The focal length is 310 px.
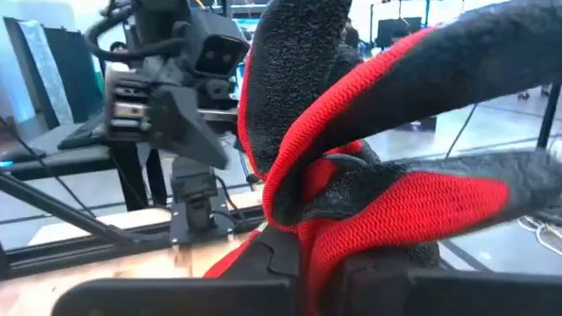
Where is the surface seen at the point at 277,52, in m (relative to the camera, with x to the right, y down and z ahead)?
(-0.001, -0.029, 0.085)

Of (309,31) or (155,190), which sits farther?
(155,190)

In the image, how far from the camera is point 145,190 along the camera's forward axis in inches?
42.06

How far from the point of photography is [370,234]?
0.07 meters

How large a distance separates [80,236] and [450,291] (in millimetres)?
748

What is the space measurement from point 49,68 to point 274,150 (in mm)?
5473

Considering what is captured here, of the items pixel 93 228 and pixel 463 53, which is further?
pixel 93 228

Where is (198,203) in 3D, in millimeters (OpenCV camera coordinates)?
(-163, 89, 596)

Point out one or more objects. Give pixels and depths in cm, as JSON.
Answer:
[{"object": "red-and-black gloves", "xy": [381, 170], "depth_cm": 7.8}, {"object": "bunched gloves", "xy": [305, 212], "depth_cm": 8.3}]

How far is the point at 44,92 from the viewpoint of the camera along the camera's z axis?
4273 millimetres

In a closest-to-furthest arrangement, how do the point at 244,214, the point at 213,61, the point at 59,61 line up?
the point at 213,61, the point at 244,214, the point at 59,61

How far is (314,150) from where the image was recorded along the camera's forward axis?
7.9 centimetres

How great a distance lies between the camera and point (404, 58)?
0.219 ft

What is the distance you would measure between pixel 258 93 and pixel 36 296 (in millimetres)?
605

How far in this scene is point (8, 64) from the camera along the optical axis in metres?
4.40

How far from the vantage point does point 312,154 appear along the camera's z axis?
0.261 ft

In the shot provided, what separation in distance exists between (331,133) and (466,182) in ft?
0.10

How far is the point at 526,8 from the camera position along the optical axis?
0.209 feet
